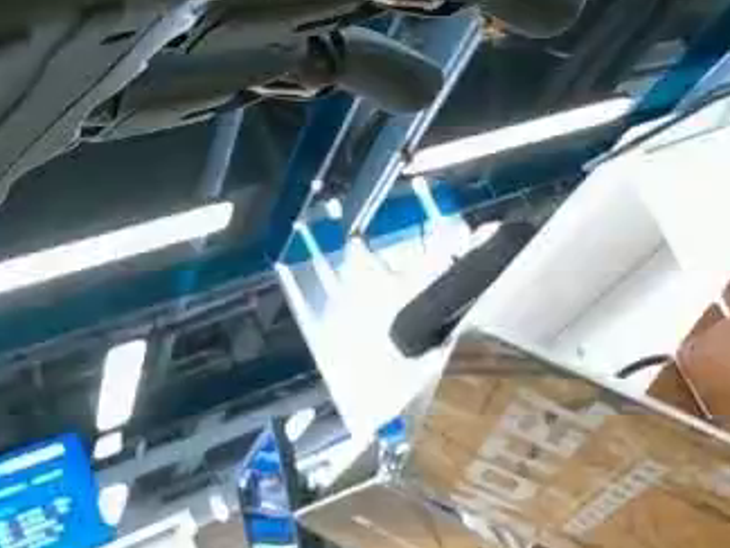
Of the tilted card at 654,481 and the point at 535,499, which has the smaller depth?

The tilted card at 654,481.

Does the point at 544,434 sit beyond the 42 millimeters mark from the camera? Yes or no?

Yes.

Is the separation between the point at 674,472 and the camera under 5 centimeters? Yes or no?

No.

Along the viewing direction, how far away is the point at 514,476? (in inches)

4.3 inches.

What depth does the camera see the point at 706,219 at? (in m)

0.528 meters.

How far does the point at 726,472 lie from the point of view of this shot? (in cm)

8.5 centimeters.

